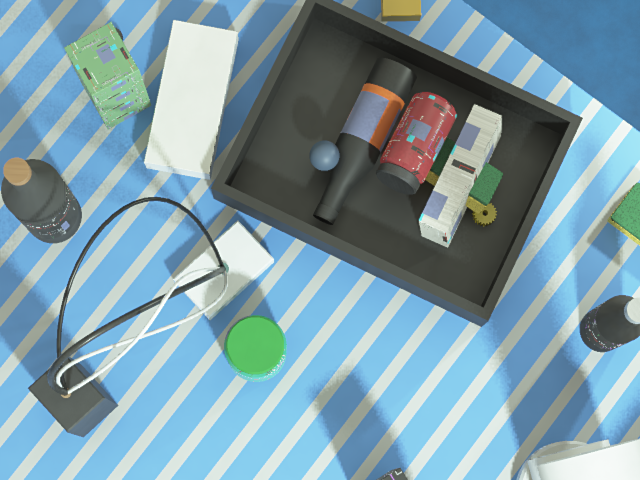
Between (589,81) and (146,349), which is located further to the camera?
(589,81)

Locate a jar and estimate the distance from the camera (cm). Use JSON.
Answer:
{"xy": [255, 348], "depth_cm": 201.3}

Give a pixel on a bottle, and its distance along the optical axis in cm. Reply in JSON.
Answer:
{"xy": [611, 324], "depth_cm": 197.1}

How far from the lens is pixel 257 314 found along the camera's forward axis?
2125 millimetres

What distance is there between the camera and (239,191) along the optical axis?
2.075 m

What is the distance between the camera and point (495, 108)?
2.174 metres

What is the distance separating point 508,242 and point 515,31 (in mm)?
953

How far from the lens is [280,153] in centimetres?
215.8

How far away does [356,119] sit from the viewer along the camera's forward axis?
2112 mm

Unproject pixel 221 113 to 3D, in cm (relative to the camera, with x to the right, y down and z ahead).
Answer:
(-13.2, -17.0, 213.0)

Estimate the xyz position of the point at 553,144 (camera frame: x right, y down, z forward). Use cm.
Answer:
(31.9, -13.0, 216.8)

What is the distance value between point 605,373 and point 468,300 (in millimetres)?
223

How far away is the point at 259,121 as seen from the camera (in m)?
2.131

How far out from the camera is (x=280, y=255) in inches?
84.19

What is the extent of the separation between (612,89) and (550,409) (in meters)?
1.042

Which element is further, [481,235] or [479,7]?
[479,7]

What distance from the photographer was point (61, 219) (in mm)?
2019

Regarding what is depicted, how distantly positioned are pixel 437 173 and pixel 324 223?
0.557 ft
